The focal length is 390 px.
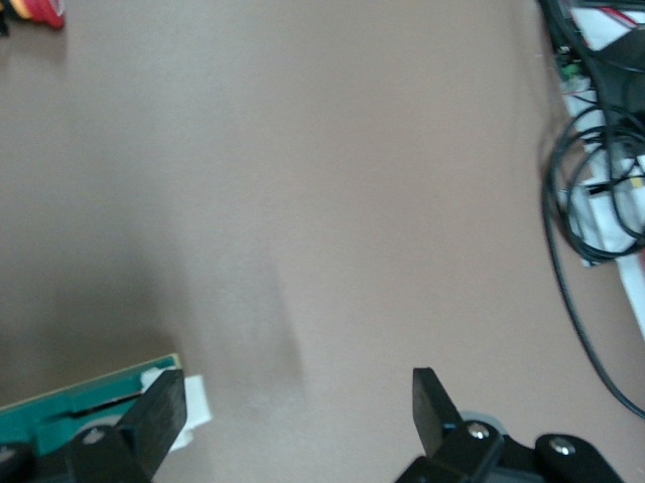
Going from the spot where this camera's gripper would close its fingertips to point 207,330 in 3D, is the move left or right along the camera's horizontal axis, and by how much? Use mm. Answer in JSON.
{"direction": "left", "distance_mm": 64}

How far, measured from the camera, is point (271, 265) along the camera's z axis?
268mm

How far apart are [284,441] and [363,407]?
5.8 centimetres

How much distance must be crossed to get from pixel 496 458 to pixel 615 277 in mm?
367

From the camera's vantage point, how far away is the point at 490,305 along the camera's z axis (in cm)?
32.0

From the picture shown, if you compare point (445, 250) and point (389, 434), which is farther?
point (445, 250)

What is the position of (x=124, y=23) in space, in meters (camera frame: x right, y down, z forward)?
(-0.138, -0.151, 0.265)

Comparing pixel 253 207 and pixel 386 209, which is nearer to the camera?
pixel 253 207

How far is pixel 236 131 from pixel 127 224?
9.7 cm

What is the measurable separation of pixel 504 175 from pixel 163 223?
11.34 inches

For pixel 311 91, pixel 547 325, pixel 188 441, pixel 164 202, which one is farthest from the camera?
pixel 547 325

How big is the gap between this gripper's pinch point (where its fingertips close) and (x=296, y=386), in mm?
102

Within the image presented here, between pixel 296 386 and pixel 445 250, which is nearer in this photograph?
pixel 296 386

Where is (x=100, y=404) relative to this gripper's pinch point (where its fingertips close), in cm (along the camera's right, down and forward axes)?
(-9.5, 1.6, 1.9)

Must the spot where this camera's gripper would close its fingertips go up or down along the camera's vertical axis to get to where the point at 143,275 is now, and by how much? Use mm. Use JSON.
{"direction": "up", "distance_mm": 40}

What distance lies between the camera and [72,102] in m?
0.24

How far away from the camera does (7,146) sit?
0.751ft

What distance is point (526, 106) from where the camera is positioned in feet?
1.23

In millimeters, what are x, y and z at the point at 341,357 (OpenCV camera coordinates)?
(11, 80, 272)

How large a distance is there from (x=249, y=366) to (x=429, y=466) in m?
0.18

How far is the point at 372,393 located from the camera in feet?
0.90

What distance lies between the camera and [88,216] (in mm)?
236

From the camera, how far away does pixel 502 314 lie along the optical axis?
323mm

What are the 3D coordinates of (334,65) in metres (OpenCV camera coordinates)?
(0.007, -0.143, 0.313)

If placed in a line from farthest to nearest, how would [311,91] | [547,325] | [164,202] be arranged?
[547,325], [311,91], [164,202]

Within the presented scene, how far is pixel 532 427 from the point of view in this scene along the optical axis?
1.025ft

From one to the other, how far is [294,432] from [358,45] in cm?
30.1
